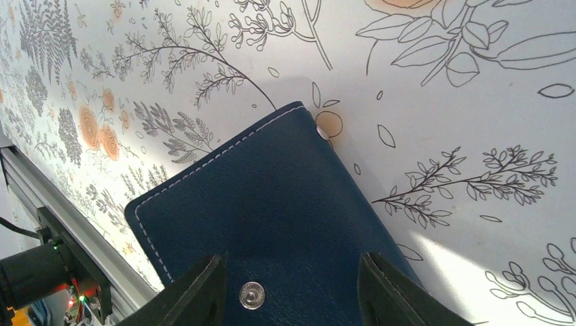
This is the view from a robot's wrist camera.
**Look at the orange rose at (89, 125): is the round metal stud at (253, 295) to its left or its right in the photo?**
right

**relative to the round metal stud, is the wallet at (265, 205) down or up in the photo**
up

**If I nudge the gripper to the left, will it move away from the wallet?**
no

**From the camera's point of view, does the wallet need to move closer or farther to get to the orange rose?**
farther

